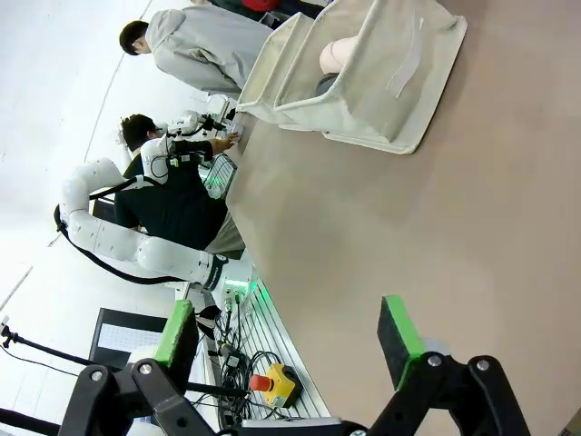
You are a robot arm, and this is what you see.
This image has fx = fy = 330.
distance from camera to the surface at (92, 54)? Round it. 328 centimeters
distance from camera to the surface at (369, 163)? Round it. 46 centimeters
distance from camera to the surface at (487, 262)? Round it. 25 centimeters
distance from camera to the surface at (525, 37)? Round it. 26 centimeters
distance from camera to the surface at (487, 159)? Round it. 28 centimeters
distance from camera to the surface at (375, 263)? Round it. 39 centimeters
